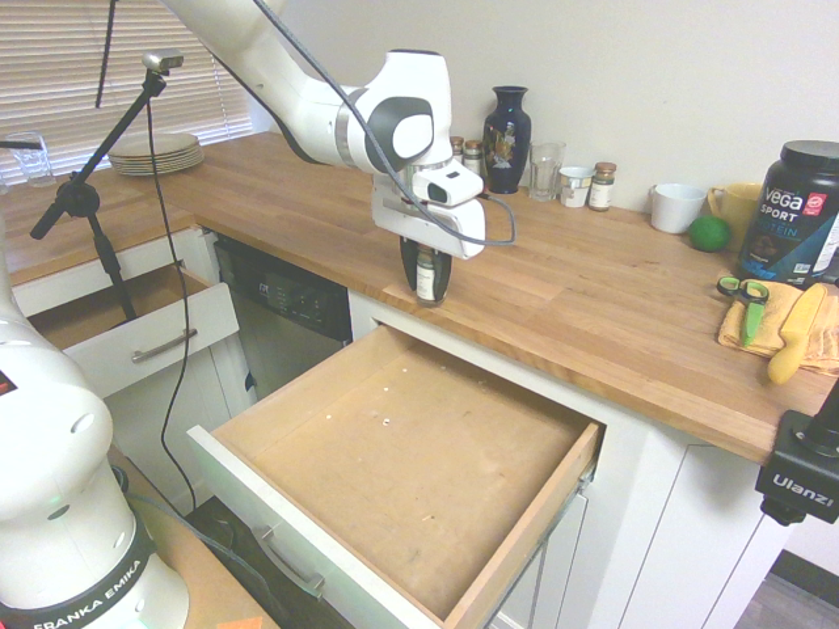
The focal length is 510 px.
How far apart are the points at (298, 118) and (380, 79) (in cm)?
10.9
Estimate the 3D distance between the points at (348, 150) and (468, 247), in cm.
20.1
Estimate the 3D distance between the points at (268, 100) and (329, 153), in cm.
8.7
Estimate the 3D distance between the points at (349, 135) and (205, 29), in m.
0.181
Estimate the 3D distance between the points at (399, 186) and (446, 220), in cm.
7.8
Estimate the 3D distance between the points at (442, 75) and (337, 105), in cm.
13.6
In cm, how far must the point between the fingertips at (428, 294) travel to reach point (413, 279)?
3.3
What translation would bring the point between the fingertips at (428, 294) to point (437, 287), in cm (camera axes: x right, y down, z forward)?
1.3, -0.8, -4.2
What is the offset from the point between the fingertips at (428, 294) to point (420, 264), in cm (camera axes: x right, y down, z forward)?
-1.3, -4.7, -0.8
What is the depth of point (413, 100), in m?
0.582
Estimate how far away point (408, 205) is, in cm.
70.5
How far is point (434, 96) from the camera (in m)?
0.615
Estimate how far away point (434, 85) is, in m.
0.610
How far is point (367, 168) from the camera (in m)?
0.587
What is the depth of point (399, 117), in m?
0.560
